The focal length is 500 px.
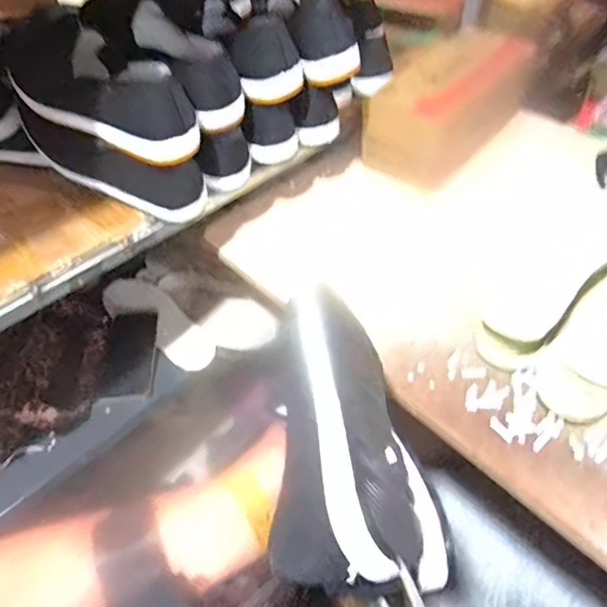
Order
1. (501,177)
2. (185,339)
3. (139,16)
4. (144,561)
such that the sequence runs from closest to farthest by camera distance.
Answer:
(144,561)
(139,16)
(501,177)
(185,339)

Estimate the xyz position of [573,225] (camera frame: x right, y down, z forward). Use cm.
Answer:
(35.3, -10.2, 64.7)

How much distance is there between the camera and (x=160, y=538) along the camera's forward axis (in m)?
0.285

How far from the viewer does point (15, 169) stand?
0.676 m

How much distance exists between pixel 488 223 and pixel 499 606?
0.665 m

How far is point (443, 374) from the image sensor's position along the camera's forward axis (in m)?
0.524

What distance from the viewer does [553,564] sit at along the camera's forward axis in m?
0.911

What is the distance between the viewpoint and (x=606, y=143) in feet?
2.550

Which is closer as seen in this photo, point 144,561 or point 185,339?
point 144,561

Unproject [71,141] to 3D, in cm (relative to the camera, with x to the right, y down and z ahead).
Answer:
(-30.2, -21.0, 64.6)

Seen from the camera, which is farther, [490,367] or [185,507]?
[490,367]

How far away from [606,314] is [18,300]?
2.082 feet

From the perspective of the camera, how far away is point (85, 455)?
720 millimetres

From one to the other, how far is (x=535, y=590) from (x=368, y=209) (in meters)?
0.736

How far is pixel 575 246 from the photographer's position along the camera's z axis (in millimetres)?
627

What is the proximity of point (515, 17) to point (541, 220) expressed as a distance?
0.550 metres

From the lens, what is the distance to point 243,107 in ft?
1.912

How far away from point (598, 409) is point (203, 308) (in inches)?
25.01

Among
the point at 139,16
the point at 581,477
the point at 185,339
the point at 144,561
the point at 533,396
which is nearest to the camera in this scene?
the point at 144,561

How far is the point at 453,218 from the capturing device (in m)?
0.727

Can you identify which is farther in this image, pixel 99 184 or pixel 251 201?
pixel 251 201

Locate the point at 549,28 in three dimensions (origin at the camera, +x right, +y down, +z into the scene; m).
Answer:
(0.512, -0.572, 1.031)

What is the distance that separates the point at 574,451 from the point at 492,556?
0.586m
